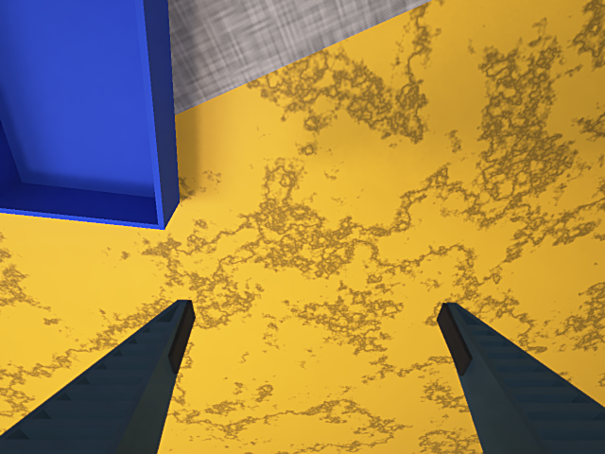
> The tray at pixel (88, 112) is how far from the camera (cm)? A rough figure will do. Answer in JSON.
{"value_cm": 18}
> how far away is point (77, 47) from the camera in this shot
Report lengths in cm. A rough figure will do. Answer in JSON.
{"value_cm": 16}
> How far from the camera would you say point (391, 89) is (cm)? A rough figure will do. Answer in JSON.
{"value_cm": 18}
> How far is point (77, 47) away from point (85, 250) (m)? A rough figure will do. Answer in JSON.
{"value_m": 0.13}
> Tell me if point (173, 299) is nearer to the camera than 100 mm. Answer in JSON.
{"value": false}
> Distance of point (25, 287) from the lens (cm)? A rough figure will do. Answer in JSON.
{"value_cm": 26}
